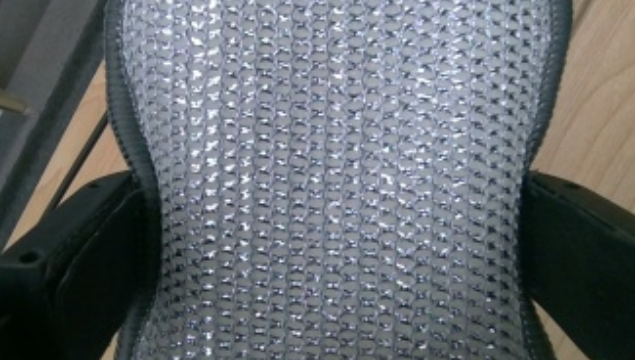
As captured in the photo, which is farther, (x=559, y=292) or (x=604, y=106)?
(x=604, y=106)

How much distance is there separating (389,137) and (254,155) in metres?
0.03

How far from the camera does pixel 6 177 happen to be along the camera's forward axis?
1.14 meters

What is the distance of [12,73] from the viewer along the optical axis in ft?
3.85

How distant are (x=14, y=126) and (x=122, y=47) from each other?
1.35 meters

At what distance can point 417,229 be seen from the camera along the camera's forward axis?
3.19 inches

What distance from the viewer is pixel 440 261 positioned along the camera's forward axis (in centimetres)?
8.2

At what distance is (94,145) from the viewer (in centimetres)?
34.0

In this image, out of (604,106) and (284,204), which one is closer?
(284,204)

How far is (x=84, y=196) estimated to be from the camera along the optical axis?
7.4 cm

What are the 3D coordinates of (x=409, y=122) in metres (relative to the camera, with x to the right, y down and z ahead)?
(0.017, -0.011, 0.080)

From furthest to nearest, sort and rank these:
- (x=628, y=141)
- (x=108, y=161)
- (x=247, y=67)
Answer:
1. (x=108, y=161)
2. (x=628, y=141)
3. (x=247, y=67)

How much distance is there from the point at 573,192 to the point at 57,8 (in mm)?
1428

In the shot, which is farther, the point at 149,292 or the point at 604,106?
the point at 604,106

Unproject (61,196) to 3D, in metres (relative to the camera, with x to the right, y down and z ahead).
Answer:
(-0.222, 0.015, 0.349)

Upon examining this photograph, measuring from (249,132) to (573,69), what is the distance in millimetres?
224

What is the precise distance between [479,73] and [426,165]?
2.0 centimetres

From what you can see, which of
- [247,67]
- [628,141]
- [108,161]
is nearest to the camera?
[247,67]

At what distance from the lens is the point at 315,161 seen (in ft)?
0.26

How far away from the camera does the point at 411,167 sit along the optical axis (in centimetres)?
8.0

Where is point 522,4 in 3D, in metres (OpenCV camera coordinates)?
(0.038, -0.033, 0.082)

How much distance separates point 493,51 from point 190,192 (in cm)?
6.2

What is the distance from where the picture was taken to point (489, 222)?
83mm
